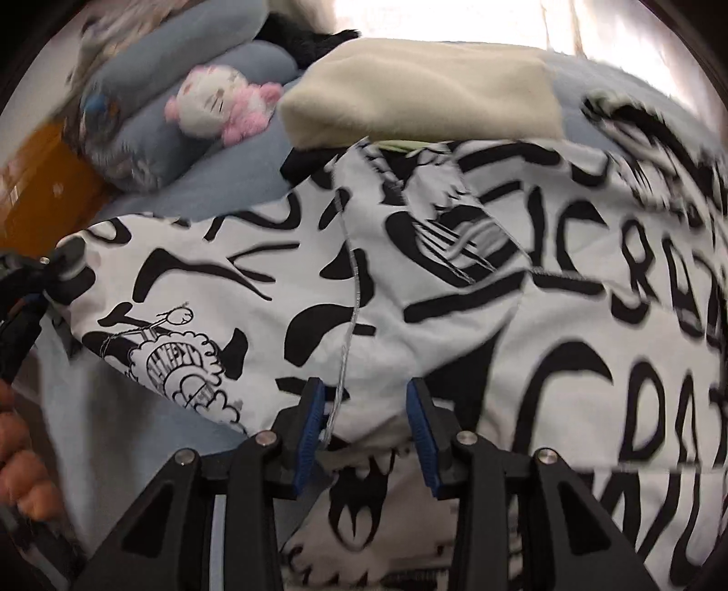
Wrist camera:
Input: I'm wondering how far the spot at pixel column 571, row 271 is from the spot at pixel column 302, row 445. Use cm. Roughly is fine.
Output: 17
Input: Which is closer to where the photo was taken from, the spot at pixel column 389, row 455 or the spot at pixel column 250, row 363?
Output: spot at pixel column 389, row 455
Input: Between the spot at pixel column 469, row 84 and the spot at pixel column 571, row 271, which is nearer the lens?
Output: spot at pixel column 571, row 271
